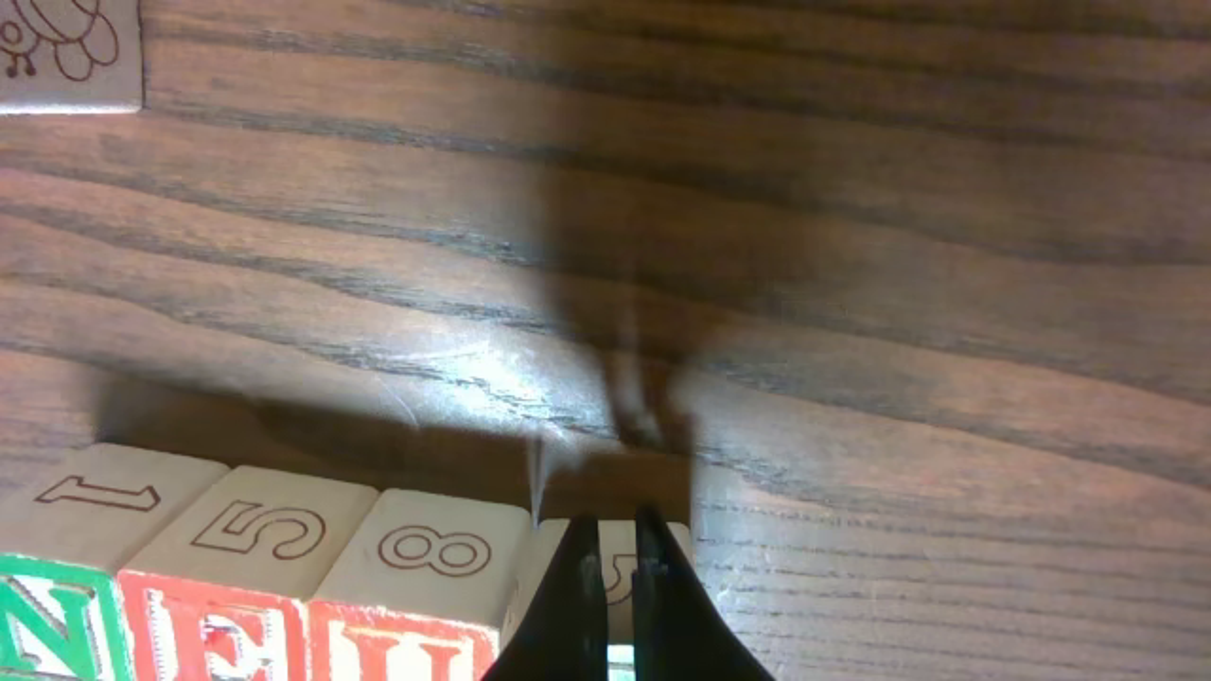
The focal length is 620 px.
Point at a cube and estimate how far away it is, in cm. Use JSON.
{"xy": [409, 602], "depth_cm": 9.4}
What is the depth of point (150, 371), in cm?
11.6
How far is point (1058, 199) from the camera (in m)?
0.094
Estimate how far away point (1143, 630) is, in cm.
12.1
